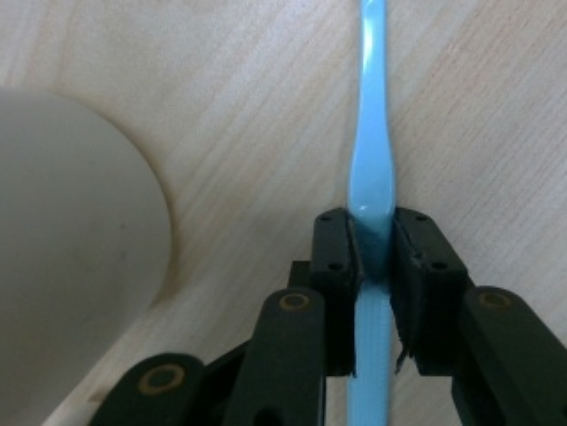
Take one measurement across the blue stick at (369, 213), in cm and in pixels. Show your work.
Physical span ≈ 1.0 cm
Opposite edges: (349, 213), (394, 213)
Span in pixels = 394 - 349 = 45 px
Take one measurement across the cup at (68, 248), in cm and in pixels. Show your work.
Physical span ≈ 6.4 cm
Opposite edges: (68, 100), (68, 393)
Span in pixels = 393 - 100 = 293 px
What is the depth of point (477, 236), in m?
0.107
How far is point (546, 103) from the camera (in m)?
0.097
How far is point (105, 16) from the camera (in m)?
0.092
